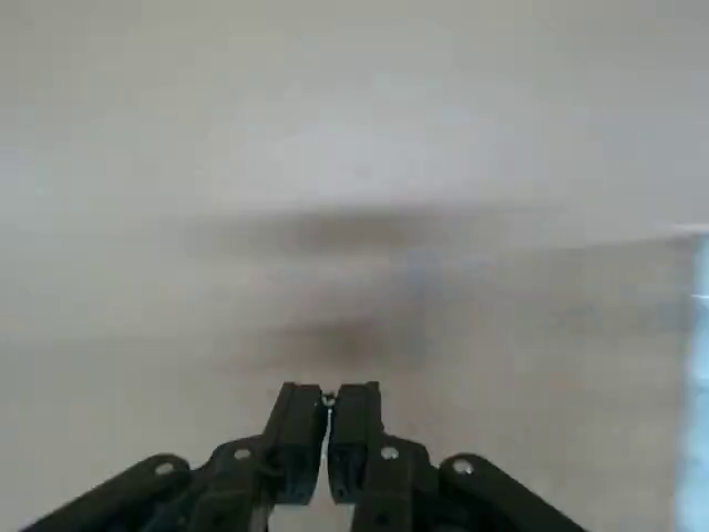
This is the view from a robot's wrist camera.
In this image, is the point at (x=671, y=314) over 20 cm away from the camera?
yep
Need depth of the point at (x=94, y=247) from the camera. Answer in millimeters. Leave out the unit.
292
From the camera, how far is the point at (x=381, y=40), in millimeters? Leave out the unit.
269
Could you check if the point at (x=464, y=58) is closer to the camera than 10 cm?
nope
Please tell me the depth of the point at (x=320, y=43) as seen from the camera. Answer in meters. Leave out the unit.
0.269
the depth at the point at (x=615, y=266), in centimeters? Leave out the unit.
29.7
